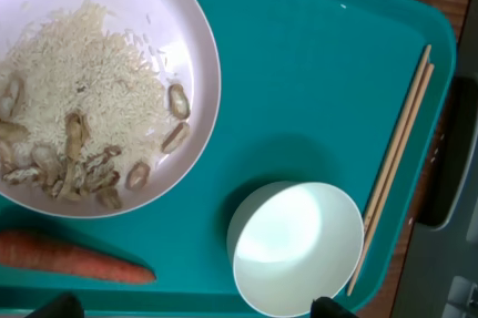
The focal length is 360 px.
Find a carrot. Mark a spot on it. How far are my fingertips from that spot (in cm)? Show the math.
Where the fingertips would meet: pixel (193, 311), depth ≈ 9.5 cm
Carrot: pixel (20, 249), depth ≈ 24.6 cm
Forward = object depth - fingertip depth = 24.6 - 9.5 = 15.1 cm
Right of the fingertips ≈ -12.1 cm
Down from the fingertips ≈ 1.1 cm
Total distance = sqrt(forward^2 + right^2 + down^2) = sqrt(15.1^2 + (-12.1)^2 + 1.1^2) = 19.4 cm
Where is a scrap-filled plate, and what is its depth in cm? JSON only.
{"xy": [93, 44], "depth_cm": 24.4}
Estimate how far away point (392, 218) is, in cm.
36.3
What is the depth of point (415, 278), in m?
0.38
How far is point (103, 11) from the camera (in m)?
0.24
